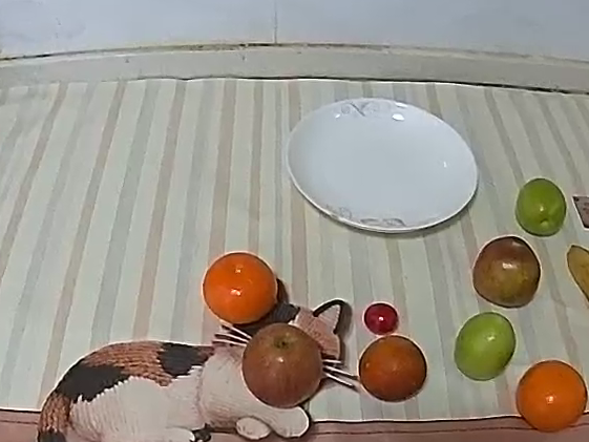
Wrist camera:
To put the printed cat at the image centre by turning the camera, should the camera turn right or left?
Left.
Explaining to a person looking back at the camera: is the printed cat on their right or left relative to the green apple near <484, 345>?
Right.
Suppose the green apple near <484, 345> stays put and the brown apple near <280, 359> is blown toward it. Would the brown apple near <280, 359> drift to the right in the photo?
Yes.
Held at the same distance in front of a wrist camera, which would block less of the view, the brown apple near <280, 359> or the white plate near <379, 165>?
The brown apple.
